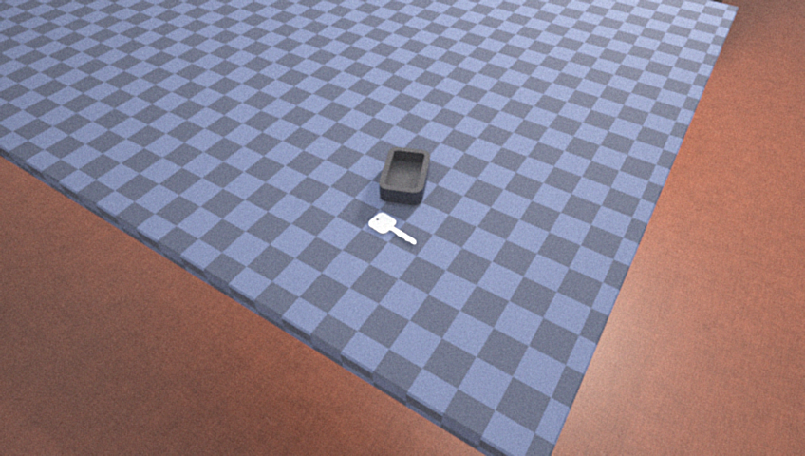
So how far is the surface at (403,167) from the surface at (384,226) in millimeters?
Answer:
94 millimetres
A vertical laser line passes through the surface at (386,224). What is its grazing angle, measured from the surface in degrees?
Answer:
89°
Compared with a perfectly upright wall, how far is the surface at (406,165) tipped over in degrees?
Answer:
89°
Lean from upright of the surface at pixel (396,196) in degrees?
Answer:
0°
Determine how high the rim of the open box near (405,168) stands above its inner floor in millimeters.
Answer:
14 millimetres
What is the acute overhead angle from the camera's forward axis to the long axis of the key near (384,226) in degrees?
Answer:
50°
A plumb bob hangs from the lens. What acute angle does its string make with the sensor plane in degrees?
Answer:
48°
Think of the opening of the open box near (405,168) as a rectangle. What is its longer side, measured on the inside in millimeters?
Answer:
61 millimetres
